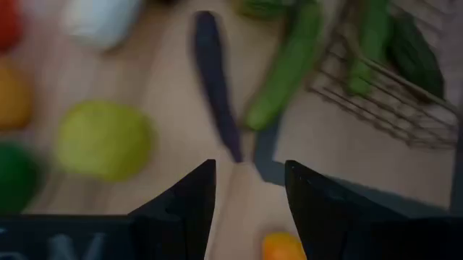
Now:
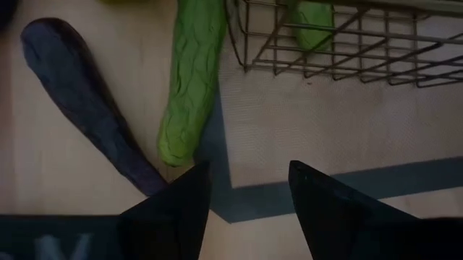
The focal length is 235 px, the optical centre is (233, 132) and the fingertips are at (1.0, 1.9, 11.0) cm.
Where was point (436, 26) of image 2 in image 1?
[439, 111]
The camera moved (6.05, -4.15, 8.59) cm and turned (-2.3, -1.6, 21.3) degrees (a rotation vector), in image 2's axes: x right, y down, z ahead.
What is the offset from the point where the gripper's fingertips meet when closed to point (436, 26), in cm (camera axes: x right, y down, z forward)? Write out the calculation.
Match in image 1: (439, 111)
Lens distortion: small, but the shift is too small to rely on once the turn is undone
Depth by eye: about 21.7 cm
Right of the camera: about 19.0 cm
Down from the camera: about -9.9 cm
Offset = (right, down, depth) - fingertips = (19.0, -9.9, 21.7) - (1.0, 1.9, 11.0) = (18.0, -11.8, 10.7) cm
If I closed now, would that point be between the fingertips? no
